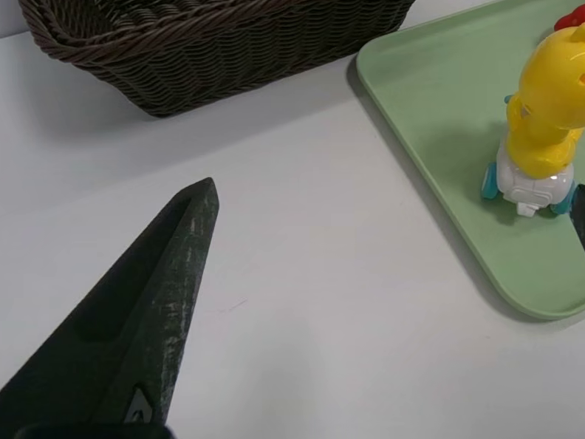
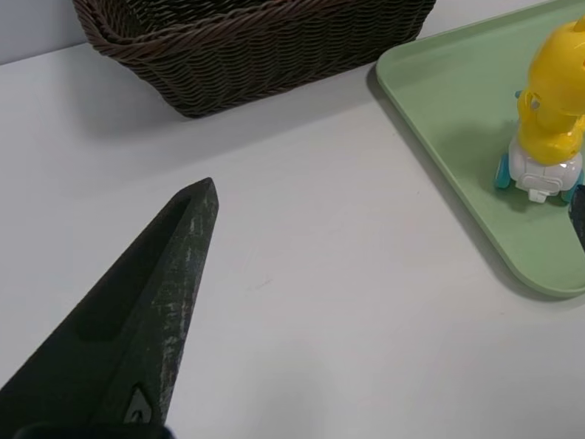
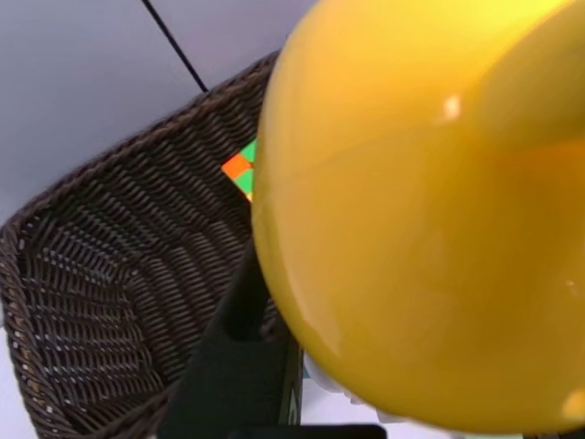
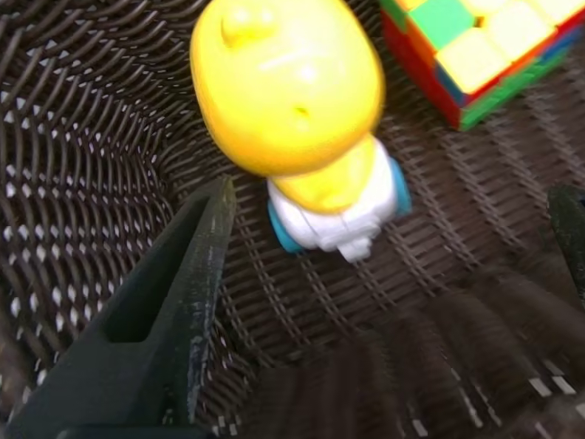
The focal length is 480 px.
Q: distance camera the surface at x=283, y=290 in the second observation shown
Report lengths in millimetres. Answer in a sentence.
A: The camera is separated from the surface at x=283, y=290 in the second observation shown by 312 millimeters.
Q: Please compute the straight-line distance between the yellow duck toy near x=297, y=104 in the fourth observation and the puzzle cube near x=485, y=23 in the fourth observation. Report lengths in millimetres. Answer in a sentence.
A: Between the yellow duck toy near x=297, y=104 in the fourth observation and the puzzle cube near x=485, y=23 in the fourth observation, the distance is 88 millimeters.
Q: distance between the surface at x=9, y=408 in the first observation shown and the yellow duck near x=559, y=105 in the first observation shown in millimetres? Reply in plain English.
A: Straight-line distance, the surface at x=9, y=408 in the first observation shown to the yellow duck near x=559, y=105 in the first observation shown: 254 millimeters.
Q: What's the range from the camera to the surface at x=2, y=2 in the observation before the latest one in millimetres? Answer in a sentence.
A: In camera coordinates, the surface at x=2, y=2 in the observation before the latest one has a depth of 281 millimeters.
